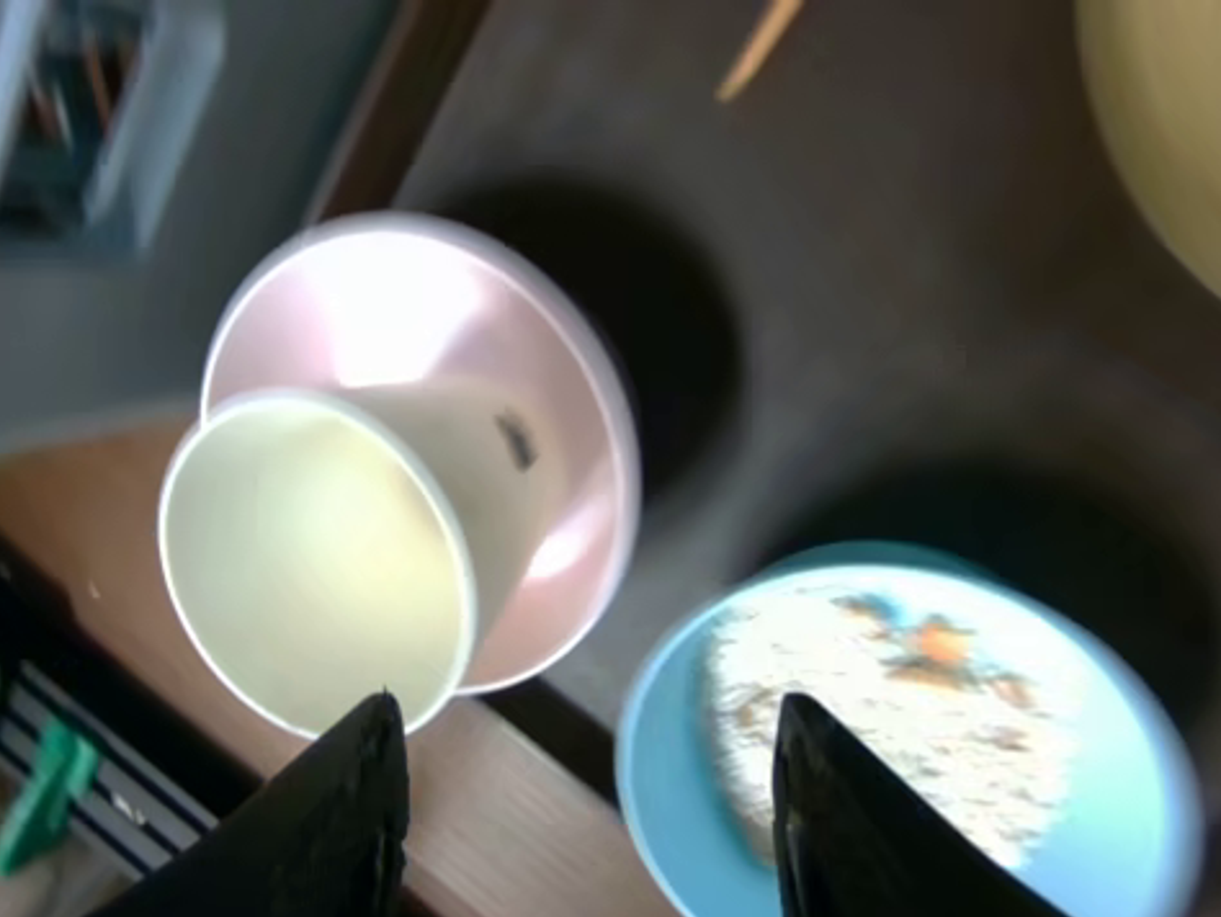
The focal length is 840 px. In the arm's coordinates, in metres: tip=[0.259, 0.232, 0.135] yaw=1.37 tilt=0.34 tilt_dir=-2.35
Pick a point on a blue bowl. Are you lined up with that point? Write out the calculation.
Blue bowl: pixel (1111, 864)
Where the gripper would land: (732, 466)
Error right in the image ≈ 0.096 m
Error up in the image ≈ -0.081 m
Image right, in the arm's axes = (cos(yaw), sin(yaw)) = (cos(1.37), sin(1.37)) = (0.199, 0.980)
Image up, in the arm's axes = (-sin(yaw), cos(yaw)) = (-0.980, 0.199)
Move = error right * image right + error up * image up = 0.096 * (0.199, 0.980) + (-0.081) * (-0.980, 0.199) = (0.098, 0.078) m
Target = tip + move = (0.259, 0.232) + (0.098, 0.078) = (0.357, 0.310) m
Length of the move = sqrt(0.098^2 + 0.078^2) = 0.125 m
Lined up (within 0.02 m)? 0.125 >= 0.02, so no
